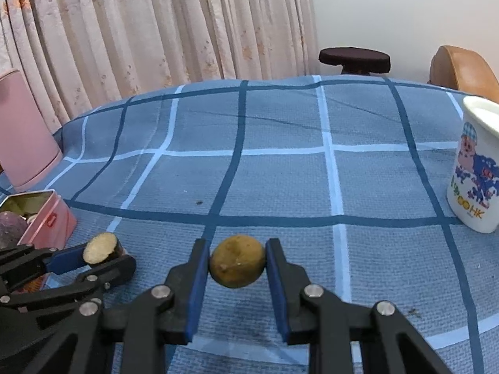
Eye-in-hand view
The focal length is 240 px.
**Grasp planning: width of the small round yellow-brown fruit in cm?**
2.5cm.

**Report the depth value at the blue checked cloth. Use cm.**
22.3cm.

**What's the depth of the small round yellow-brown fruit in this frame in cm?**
10.7cm.

